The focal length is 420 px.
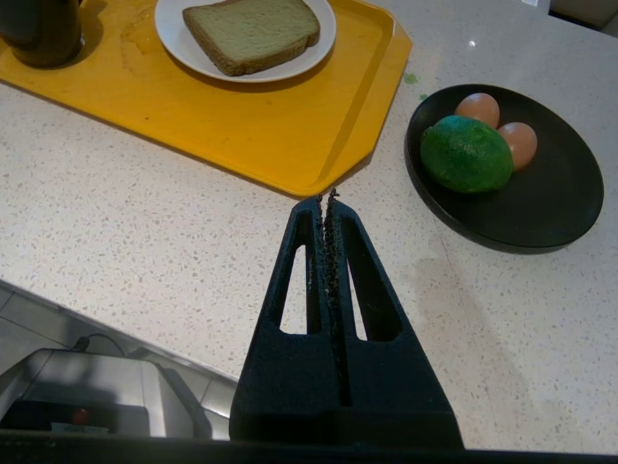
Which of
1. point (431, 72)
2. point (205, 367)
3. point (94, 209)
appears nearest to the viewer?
point (205, 367)

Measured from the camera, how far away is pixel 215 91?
426 mm

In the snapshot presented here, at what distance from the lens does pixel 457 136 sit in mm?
370

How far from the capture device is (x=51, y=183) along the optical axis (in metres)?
0.35

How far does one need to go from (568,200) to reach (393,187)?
0.587ft

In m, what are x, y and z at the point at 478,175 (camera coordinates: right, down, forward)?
(0.147, -0.049, 0.370)

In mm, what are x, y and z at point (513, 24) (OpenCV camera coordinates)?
(268, -274, 558)

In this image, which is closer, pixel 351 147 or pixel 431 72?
pixel 351 147

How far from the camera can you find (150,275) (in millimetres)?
330

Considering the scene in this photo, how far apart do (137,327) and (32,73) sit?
292mm

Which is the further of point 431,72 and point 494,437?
point 431,72

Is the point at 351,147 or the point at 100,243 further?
the point at 351,147

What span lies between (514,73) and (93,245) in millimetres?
509

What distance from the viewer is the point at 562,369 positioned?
0.35 meters

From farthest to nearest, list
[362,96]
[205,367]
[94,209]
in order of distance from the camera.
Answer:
[362,96] → [94,209] → [205,367]

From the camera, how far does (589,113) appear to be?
1.647 ft

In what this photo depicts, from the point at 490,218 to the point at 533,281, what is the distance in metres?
0.07

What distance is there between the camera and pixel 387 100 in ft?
1.37

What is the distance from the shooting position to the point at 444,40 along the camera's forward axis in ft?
1.71

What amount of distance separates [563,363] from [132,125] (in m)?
0.43

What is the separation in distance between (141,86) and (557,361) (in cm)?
46.5

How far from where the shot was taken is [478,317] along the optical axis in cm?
36.1

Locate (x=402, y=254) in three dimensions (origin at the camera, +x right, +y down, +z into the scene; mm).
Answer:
(82, 20, 376)
